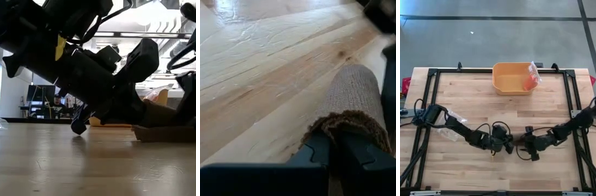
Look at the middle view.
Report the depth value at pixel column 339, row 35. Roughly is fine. 23 centimetres
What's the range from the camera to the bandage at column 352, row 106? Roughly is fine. 9 centimetres
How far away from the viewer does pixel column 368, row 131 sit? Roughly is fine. 9 centimetres
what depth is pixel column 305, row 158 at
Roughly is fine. 6 centimetres
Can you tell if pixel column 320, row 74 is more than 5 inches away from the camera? yes
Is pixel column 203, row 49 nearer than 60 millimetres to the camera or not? no
